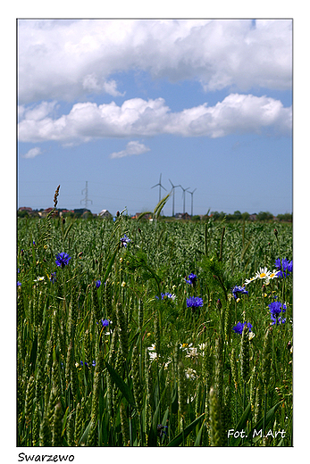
The green leaf at [154, 428] sits 94.1 cm from the camera.
